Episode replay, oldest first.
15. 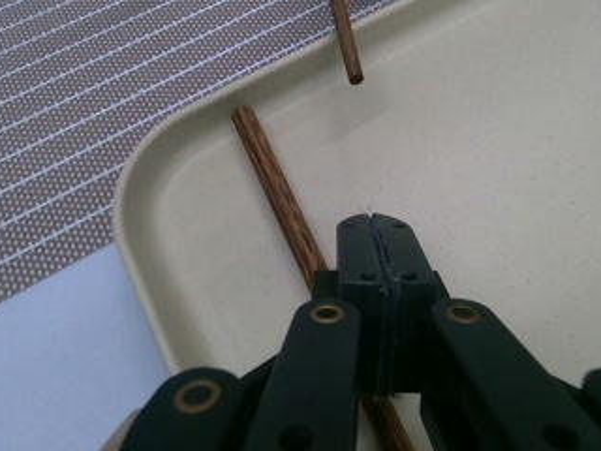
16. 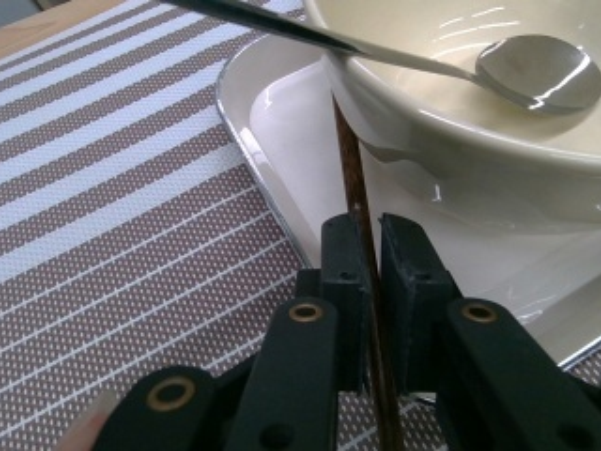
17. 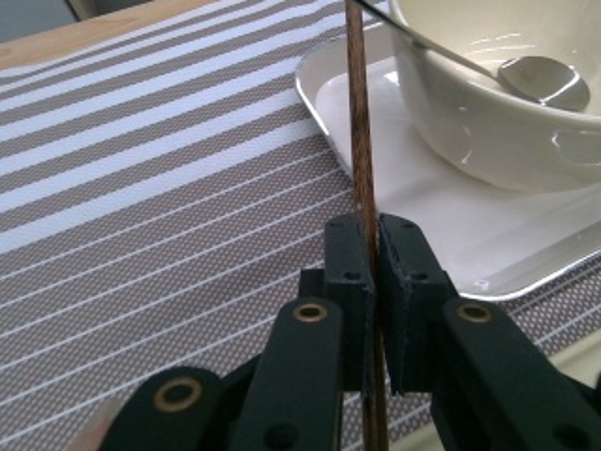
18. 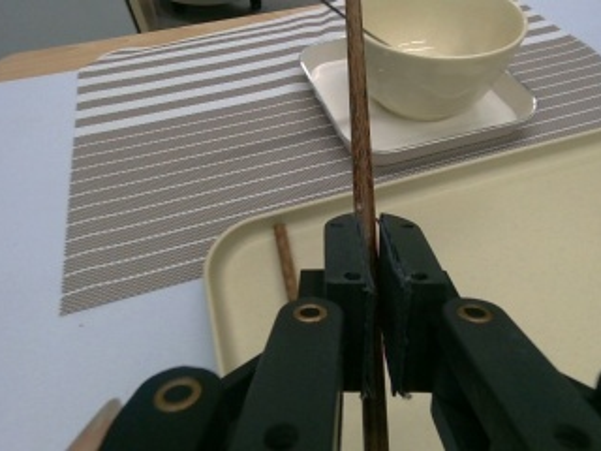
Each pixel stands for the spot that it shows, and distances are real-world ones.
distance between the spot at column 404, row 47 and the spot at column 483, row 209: 0.156 m
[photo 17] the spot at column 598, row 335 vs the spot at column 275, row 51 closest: The spot at column 598, row 335
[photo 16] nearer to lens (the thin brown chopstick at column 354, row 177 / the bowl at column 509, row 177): The bowl
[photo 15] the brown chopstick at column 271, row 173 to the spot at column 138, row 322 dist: 0.058 m
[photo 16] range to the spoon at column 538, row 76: 0.132 m
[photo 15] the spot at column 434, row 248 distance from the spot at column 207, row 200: 0.071 m
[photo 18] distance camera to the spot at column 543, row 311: 0.201 m
